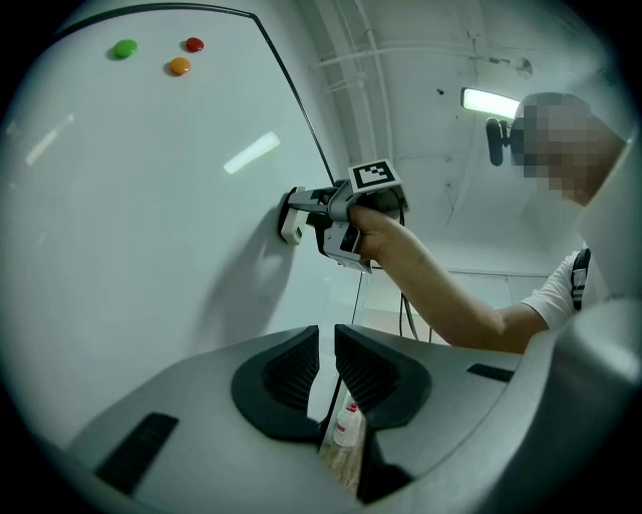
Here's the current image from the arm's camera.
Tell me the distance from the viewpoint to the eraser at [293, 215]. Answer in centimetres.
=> Approximately 27 cm.
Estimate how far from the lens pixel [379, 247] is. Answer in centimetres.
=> Somewhere near 20 cm.
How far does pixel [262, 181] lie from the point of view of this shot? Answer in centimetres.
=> Depth: 23 cm.
